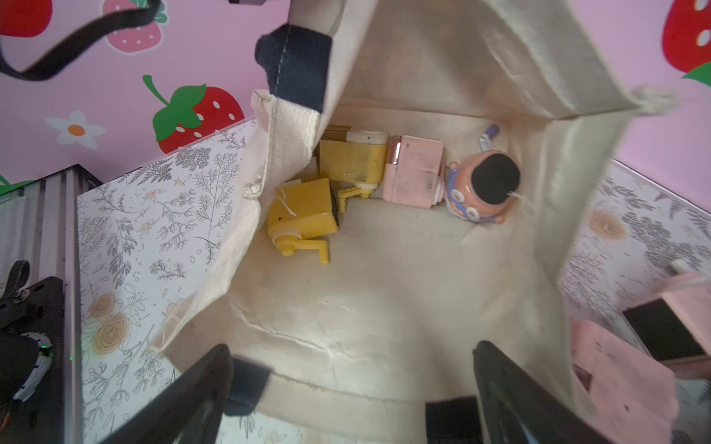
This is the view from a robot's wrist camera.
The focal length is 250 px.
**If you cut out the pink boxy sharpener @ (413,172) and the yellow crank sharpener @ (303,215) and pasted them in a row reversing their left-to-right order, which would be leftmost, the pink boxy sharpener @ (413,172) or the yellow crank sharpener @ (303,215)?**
the pink boxy sharpener

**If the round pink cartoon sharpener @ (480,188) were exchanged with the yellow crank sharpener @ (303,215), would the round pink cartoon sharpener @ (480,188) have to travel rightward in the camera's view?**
no

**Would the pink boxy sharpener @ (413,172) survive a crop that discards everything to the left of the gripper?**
yes

